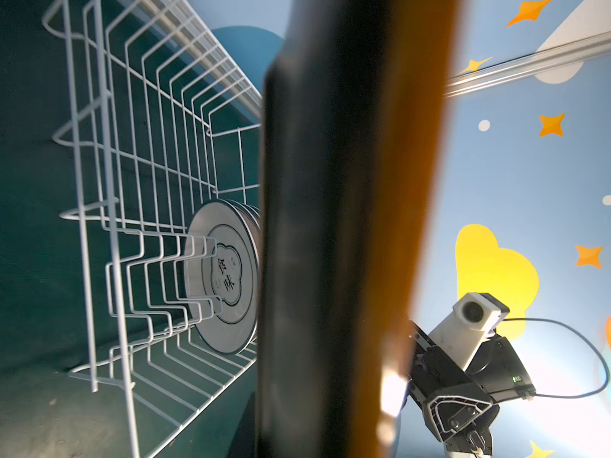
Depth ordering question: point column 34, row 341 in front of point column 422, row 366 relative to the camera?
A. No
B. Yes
B
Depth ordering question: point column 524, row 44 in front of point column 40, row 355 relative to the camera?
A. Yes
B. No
B
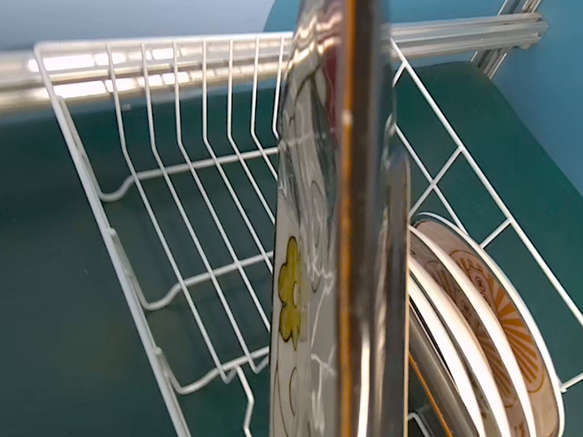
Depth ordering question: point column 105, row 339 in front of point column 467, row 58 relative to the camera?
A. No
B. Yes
B
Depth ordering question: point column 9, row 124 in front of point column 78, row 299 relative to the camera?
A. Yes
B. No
B
